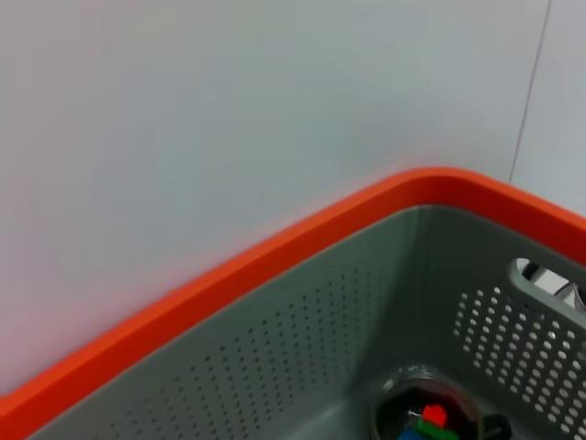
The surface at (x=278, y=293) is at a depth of 0.332 m.
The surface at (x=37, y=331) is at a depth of 0.265 m.
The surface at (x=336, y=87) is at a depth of 0.291 m.
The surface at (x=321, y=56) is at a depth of 0.275 m.
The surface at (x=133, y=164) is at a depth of 0.248 m.
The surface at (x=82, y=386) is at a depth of 0.274 m.
